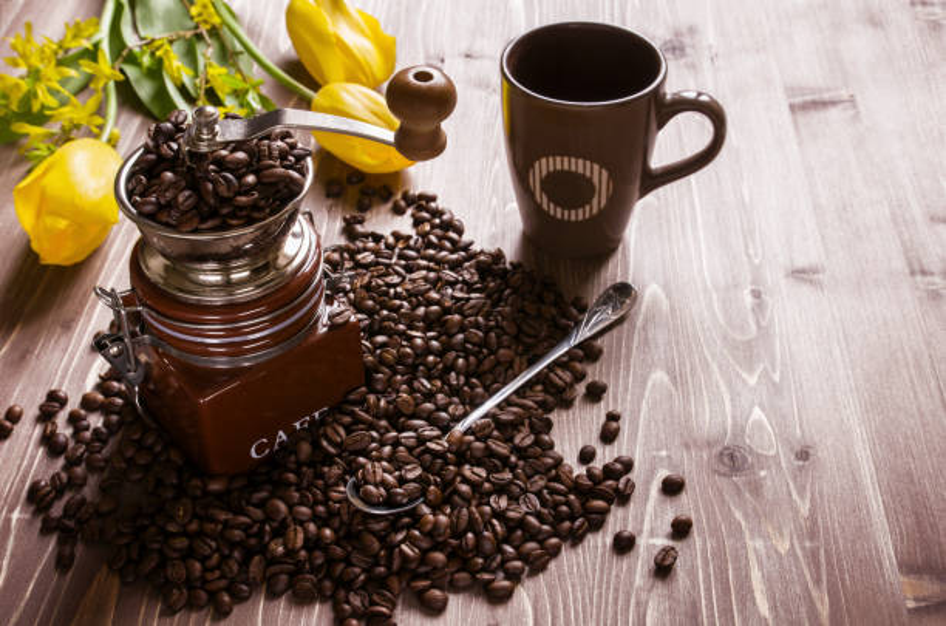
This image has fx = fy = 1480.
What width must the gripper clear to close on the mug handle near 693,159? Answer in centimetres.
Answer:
Best guess: 3.1 centimetres.
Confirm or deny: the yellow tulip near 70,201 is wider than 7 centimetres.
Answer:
no
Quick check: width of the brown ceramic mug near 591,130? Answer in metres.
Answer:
0.101 metres
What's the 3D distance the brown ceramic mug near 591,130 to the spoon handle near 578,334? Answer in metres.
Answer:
I'd say 0.093 metres.
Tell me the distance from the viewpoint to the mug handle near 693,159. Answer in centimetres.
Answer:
68.6 centimetres or so.
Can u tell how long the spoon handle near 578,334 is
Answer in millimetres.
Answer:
About 106 millimetres, I think.
